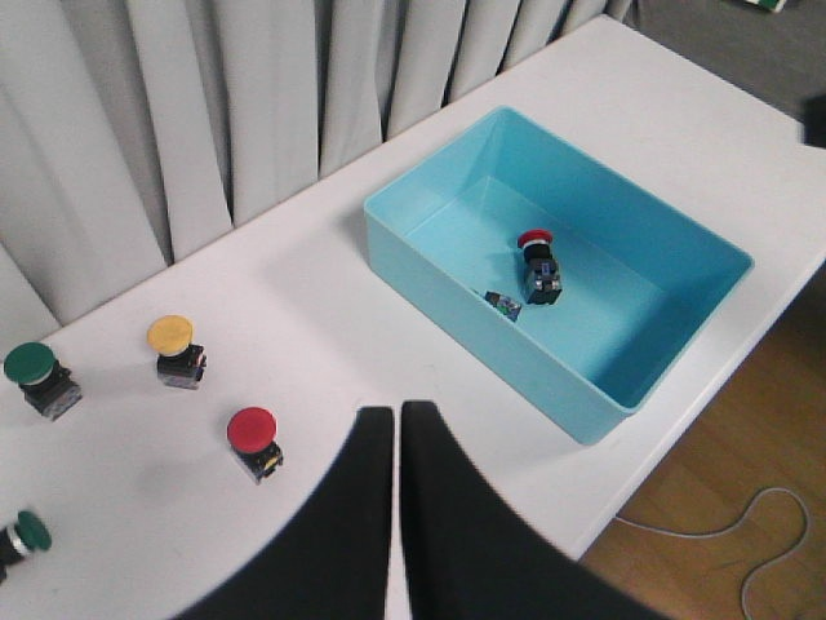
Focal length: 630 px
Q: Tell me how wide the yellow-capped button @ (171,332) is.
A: 4 centimeters
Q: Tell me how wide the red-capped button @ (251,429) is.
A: 4 centimeters
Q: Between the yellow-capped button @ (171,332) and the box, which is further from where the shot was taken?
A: The box
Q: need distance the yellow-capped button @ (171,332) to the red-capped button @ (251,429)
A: 12 centimeters
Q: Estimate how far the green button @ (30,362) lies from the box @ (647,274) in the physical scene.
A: 62 centimeters
